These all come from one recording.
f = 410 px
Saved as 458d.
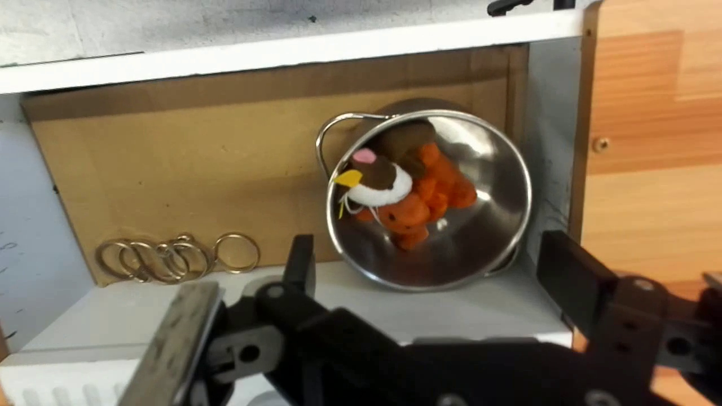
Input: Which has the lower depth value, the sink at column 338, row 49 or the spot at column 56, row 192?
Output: The sink at column 338, row 49 is the nearer one.
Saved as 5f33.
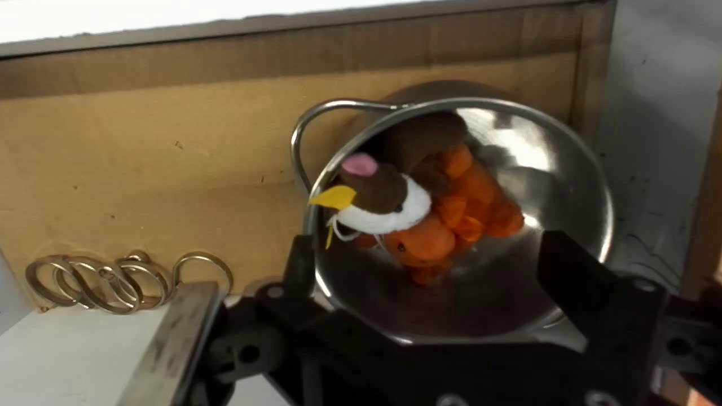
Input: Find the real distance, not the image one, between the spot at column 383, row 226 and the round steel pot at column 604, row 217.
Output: ~86 mm
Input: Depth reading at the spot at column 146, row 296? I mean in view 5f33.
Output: Approximately 248 mm.
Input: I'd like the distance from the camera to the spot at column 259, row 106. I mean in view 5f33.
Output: The depth is 200 mm.
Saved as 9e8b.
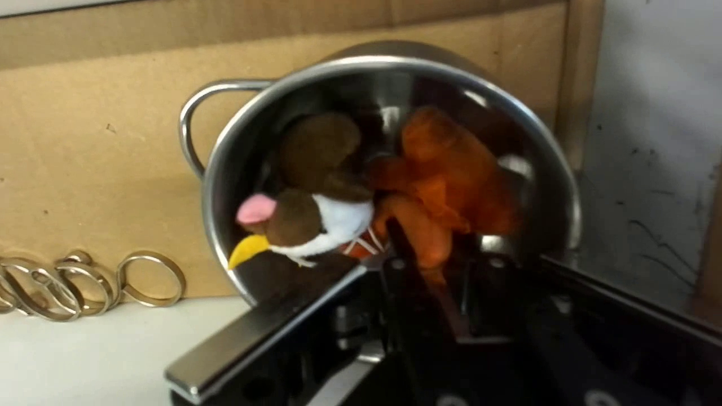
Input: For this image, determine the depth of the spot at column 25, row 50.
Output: It's about 174 mm away.
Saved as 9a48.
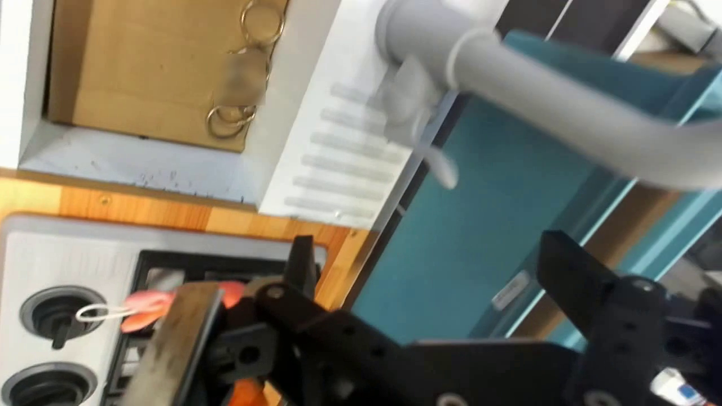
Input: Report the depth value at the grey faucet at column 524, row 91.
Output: It's roughly 195 mm from the lens.
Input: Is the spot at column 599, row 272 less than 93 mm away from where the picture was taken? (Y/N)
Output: N.
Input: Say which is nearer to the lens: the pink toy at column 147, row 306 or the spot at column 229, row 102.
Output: That would be the pink toy at column 147, row 306.
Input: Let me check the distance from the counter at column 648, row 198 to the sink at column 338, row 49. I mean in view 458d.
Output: I get 162 mm.
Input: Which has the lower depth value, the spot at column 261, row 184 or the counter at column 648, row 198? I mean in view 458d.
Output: The counter at column 648, row 198.
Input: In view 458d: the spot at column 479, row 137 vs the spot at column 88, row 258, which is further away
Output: The spot at column 88, row 258, I'd say.
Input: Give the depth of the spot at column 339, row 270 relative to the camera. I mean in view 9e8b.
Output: Looks like 123 mm.
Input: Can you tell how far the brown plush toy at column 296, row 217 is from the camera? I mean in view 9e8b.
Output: Somewhere near 137 mm.
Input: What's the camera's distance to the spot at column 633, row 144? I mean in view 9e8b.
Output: Its depth is about 129 mm.
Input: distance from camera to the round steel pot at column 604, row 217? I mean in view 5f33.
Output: The depth is 161 mm.
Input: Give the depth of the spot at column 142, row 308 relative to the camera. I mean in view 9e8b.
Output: It's about 222 mm away.
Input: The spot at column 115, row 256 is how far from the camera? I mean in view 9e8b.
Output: I'd say 213 mm.
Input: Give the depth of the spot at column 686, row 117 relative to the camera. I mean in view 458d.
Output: Close to 185 mm.
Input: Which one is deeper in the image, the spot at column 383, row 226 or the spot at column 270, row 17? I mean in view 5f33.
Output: The spot at column 383, row 226 is further away.
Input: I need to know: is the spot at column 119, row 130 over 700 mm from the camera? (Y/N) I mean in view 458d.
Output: N.
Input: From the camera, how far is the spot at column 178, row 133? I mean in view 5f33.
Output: Roughly 209 mm.
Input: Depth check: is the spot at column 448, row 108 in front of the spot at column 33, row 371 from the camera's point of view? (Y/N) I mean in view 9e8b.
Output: Y.
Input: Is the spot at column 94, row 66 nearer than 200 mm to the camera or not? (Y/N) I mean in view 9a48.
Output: N.
